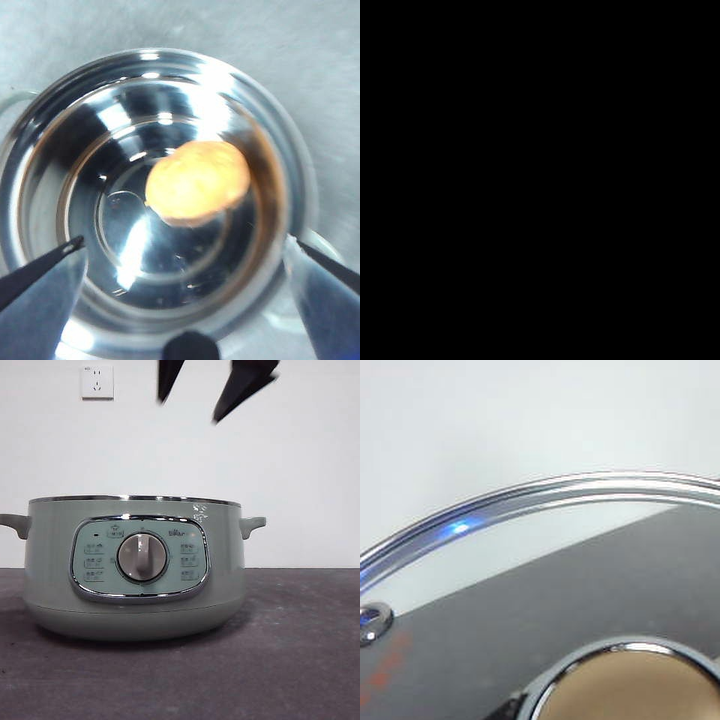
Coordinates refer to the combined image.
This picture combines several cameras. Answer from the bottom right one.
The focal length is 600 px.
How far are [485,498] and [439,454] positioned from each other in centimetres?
55.3

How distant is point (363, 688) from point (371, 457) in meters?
0.58

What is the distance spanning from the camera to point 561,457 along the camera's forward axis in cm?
81.1

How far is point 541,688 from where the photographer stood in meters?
0.12

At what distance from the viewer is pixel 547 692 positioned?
113 millimetres

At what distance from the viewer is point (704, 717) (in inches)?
4.02

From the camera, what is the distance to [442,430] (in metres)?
0.75

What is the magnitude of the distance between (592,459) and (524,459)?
0.308ft

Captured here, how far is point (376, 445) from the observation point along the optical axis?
743 millimetres

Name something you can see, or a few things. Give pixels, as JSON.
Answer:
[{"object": "glass lid", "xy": [600, 576]}]

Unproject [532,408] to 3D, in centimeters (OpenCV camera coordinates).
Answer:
(-0.7, -16.1, 76.6)

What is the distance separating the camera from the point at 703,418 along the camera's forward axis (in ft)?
2.77

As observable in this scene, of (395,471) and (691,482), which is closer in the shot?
(691,482)

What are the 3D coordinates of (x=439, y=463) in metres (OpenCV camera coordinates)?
(-0.119, -0.092, 0.773)

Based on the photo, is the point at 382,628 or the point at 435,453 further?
the point at 435,453

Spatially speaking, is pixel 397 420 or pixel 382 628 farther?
pixel 397 420

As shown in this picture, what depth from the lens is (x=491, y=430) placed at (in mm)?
767

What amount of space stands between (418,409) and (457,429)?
0.158ft
